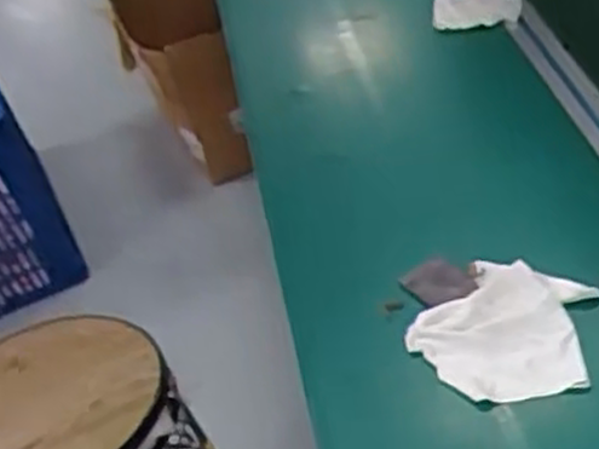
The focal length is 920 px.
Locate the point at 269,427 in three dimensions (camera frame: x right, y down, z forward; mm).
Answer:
(-61, 435, 1987)

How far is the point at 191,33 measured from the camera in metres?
1.89

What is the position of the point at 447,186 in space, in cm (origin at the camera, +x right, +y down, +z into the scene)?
(21.0, -5.4, 130.5)

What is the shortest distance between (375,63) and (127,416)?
1.726 ft

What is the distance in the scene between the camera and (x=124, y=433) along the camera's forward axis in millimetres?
1047

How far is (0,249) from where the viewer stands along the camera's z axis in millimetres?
1962

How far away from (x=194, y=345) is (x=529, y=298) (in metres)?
1.48

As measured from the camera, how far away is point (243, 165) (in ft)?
6.72

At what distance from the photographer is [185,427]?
3.592ft

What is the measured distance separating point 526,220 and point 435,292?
1.905 ft

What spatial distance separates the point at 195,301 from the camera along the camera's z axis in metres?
2.10

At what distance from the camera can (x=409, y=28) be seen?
1.10 metres

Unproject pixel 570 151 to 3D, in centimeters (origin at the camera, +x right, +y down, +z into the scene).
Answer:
(31.4, -8.7, 104.6)

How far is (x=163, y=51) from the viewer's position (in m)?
2.01

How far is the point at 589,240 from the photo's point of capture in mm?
1135

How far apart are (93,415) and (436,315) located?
1.743 feet
